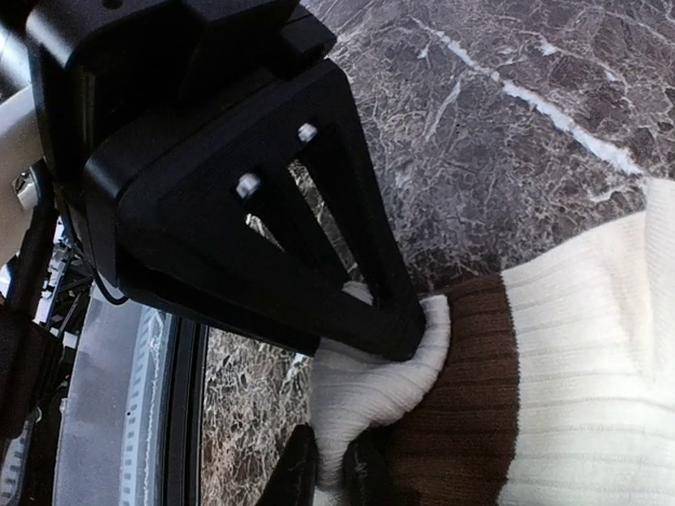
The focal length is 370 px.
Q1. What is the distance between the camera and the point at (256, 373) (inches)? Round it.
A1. 6 inches

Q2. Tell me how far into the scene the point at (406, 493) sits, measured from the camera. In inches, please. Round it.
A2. 3 inches

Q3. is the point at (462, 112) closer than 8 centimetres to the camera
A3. No

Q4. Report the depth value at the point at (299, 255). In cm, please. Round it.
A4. 12 centimetres

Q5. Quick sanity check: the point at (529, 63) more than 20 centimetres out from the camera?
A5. No

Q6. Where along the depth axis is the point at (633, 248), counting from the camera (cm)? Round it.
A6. 7 centimetres

